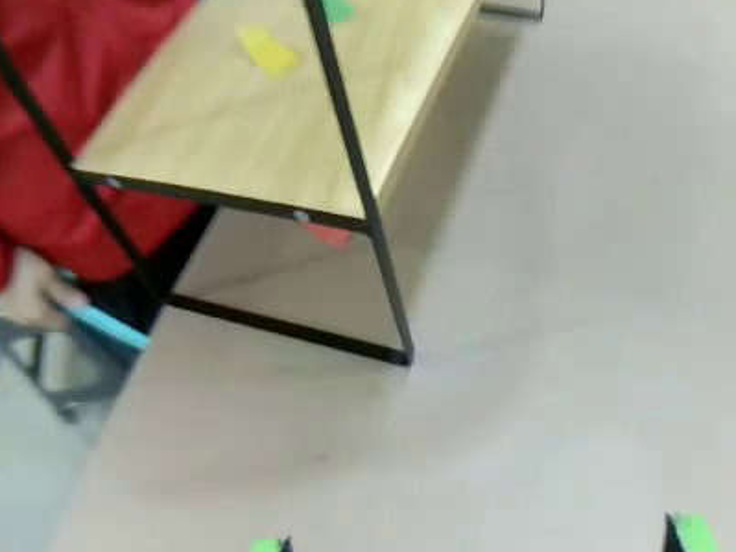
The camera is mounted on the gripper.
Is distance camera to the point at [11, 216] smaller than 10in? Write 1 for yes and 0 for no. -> 0
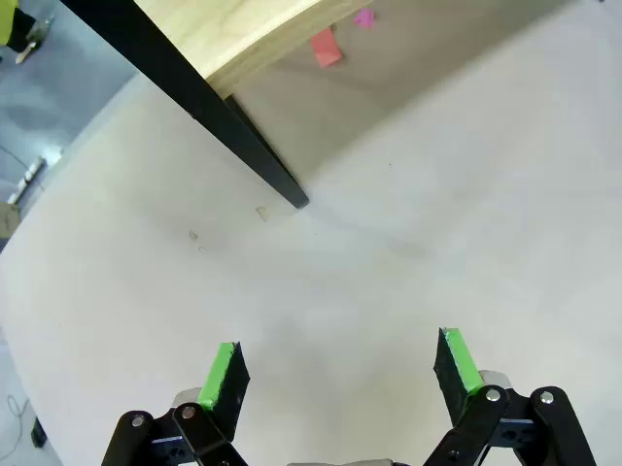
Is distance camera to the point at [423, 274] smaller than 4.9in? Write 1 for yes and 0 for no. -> 0
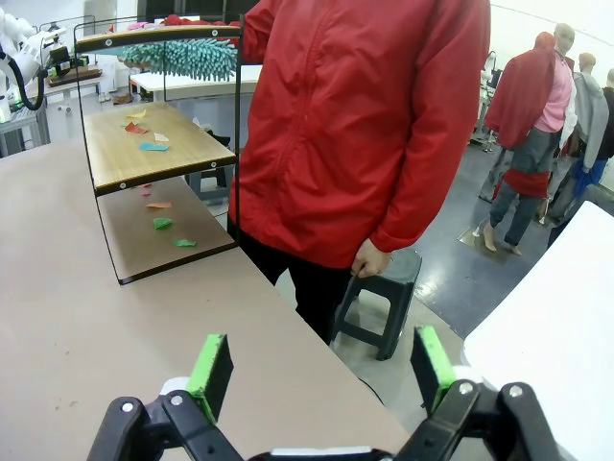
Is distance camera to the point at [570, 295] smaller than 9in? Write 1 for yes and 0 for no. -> 0
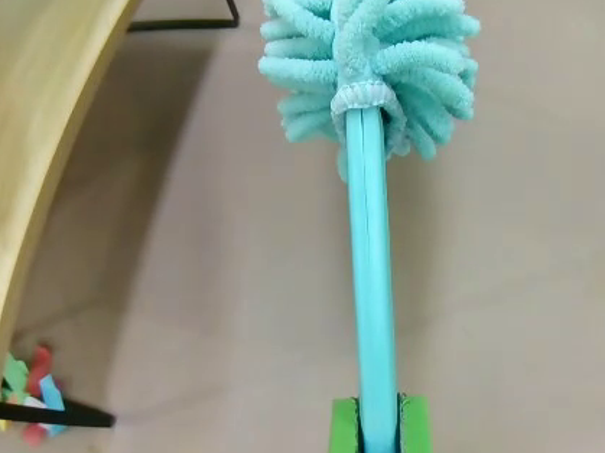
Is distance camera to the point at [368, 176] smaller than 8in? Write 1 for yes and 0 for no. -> 1
